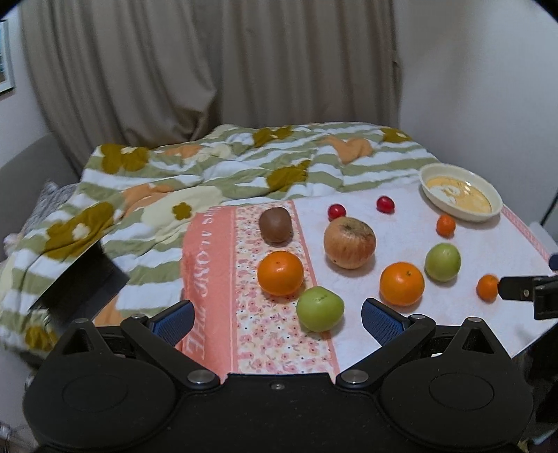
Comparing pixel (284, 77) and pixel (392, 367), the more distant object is pixel (284, 77).
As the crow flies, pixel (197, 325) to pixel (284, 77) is 145.9 cm.
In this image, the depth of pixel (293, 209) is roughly 47.2 cm.
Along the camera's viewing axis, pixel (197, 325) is 29.0 cm out.
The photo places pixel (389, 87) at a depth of 128.1 cm.
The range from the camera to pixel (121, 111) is 111.2 cm.
